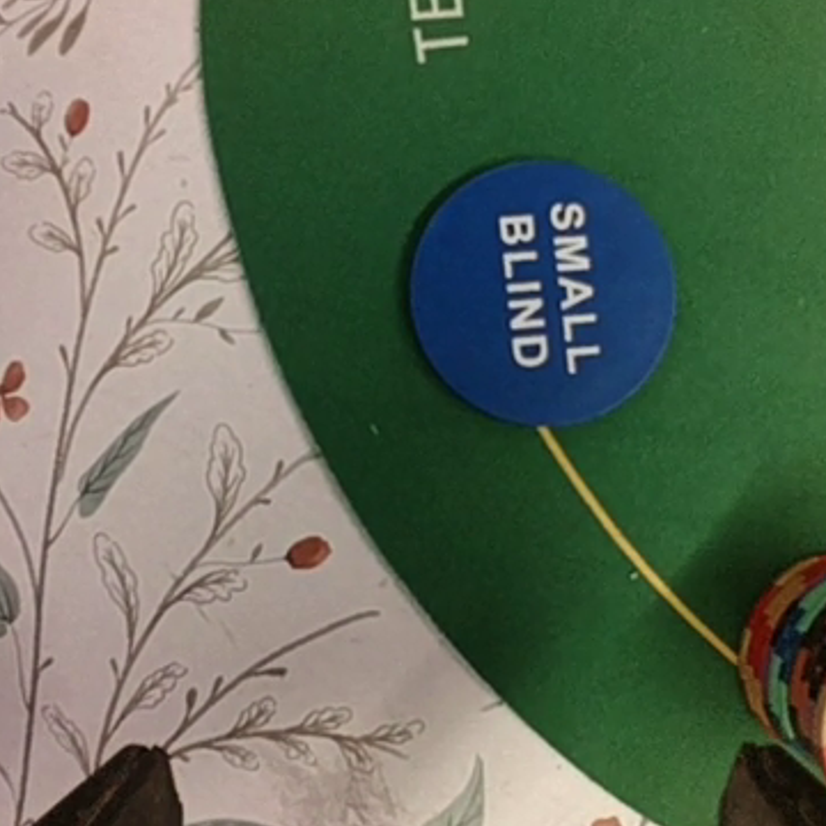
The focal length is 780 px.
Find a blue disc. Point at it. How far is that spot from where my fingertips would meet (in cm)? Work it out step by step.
Where the fingertips would meet: pixel (452, 793), depth ≈ 9.4 cm
Blue disc: pixel (540, 271), depth ≈ 13.7 cm
Forward = object depth - fingertip depth = 13.7 - 9.4 = 4.3 cm
Right of the fingertips ≈ 1.6 cm
Down from the fingertips ≈ -7.4 cm
Total distance = √(forward² + right² + down²) = √(4.3² + 1.6² + (-7.4)²) = 8.7 cm
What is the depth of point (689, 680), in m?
0.140
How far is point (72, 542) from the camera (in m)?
0.136
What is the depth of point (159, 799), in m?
0.088
